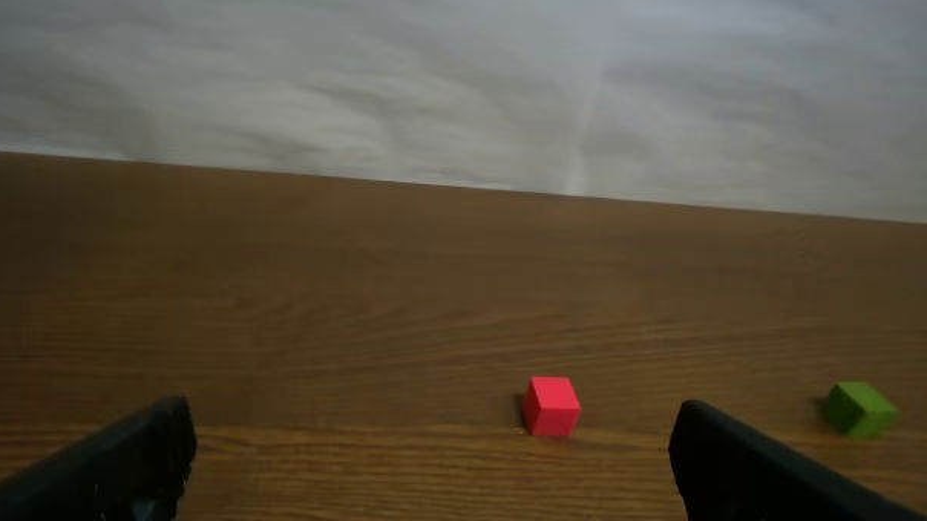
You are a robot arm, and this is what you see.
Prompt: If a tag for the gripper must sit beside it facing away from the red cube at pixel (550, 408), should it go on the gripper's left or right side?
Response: left

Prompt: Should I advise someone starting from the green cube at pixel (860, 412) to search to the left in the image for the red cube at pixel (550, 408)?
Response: yes

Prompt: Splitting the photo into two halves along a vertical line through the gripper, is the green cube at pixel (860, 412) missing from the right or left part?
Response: left

